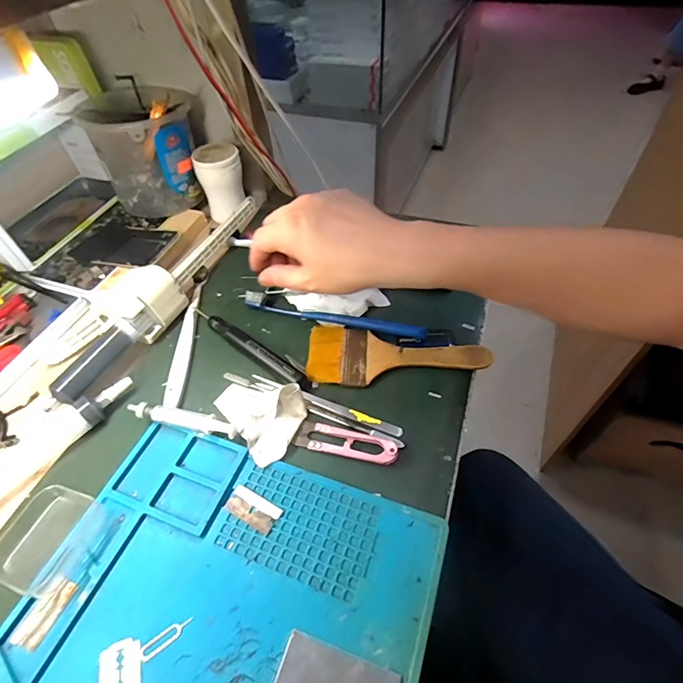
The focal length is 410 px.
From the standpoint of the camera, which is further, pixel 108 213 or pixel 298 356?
pixel 108 213

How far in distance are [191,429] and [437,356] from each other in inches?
8.67

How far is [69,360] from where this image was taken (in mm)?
392

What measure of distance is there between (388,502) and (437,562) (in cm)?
4.9

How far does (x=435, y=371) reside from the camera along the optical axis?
0.367 meters

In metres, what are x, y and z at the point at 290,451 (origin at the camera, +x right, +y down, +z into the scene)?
(-0.040, 0.087, 0.324)

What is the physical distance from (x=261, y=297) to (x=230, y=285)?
2.35 inches

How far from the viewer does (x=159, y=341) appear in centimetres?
40.8

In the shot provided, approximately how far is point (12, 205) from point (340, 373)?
0.529 meters

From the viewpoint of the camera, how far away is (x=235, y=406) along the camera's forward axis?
352 millimetres

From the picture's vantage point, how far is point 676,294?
0.261 metres

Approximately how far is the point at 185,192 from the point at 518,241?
40.8 centimetres

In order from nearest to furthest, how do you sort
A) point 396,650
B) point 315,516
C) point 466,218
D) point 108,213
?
point 396,650 → point 315,516 → point 108,213 → point 466,218

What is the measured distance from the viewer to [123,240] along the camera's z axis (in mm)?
485

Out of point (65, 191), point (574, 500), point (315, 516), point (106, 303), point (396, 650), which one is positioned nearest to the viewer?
point (396, 650)

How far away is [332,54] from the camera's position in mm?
1033

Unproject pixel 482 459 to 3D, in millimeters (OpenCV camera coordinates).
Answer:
(217, 182, 630)

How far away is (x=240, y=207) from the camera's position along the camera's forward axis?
0.492m

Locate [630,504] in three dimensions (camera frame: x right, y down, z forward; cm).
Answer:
(70.8, 40.0, 100.3)

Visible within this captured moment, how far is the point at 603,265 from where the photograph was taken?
0.266 m

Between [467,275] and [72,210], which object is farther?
[72,210]

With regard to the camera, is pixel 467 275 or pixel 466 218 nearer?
pixel 467 275

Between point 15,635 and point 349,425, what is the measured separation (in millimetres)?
252
